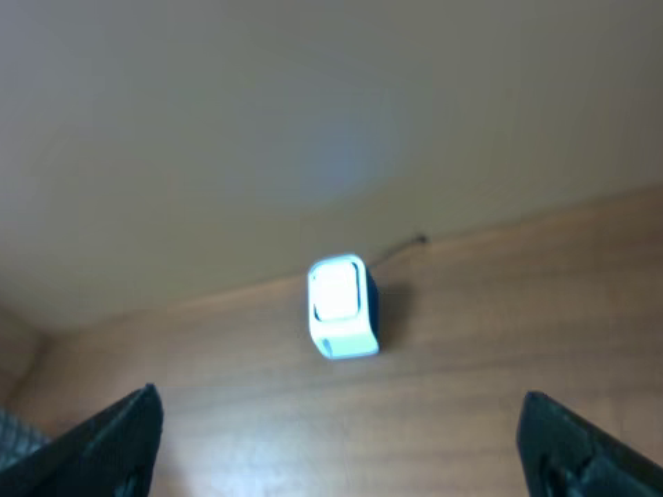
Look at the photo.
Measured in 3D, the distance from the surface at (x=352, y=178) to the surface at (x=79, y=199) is 17.3 inches.
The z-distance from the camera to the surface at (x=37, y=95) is 22.8 inches.
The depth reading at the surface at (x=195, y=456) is 25.6 inches.
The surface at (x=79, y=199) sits 28.2 inches from the camera.
